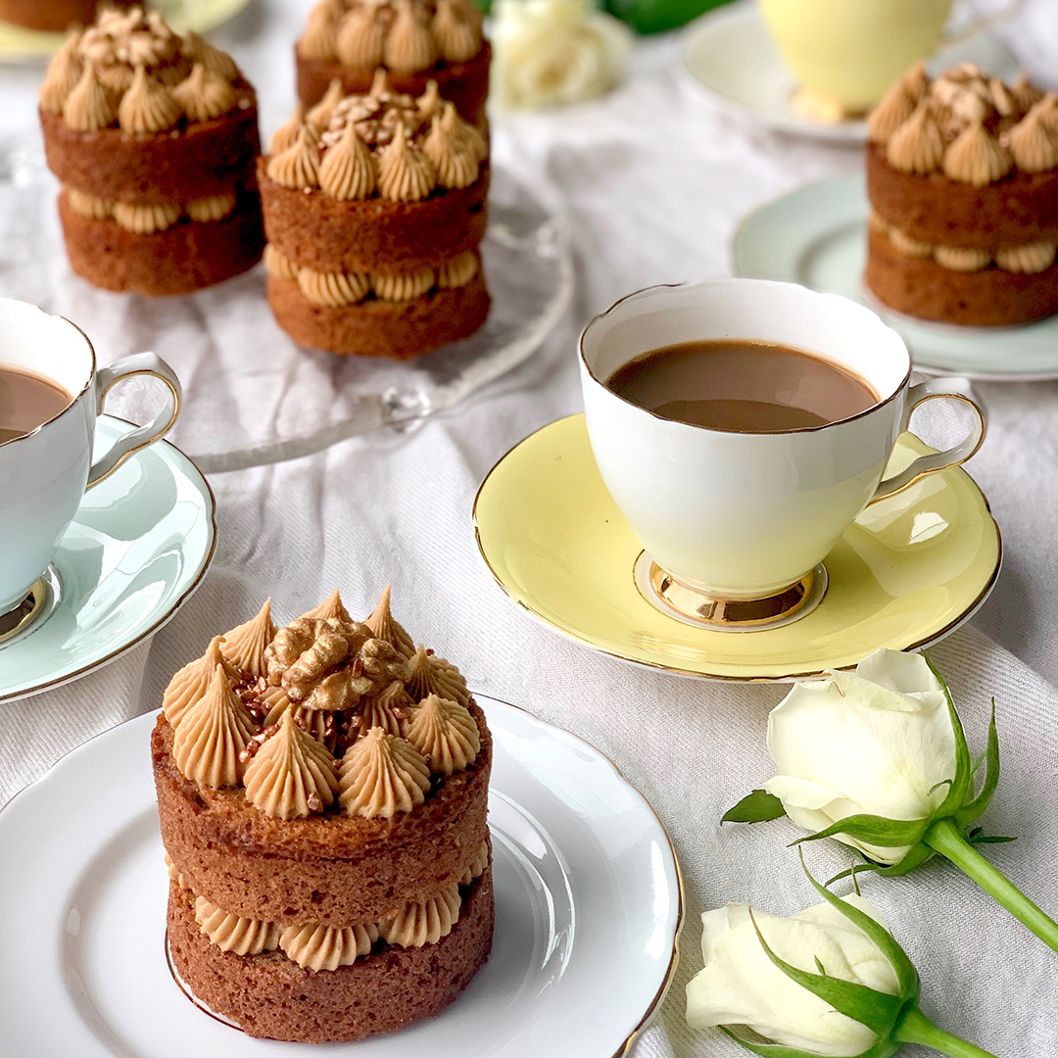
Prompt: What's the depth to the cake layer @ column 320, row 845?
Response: Approx. 426 mm

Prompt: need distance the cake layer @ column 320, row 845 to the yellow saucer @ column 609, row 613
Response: Approx. 149 mm

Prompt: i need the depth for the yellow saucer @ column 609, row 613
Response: Approx. 554 mm

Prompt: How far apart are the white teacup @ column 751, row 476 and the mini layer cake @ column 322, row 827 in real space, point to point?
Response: Approx. 152 mm

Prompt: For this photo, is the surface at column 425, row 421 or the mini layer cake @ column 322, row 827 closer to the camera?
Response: The mini layer cake @ column 322, row 827

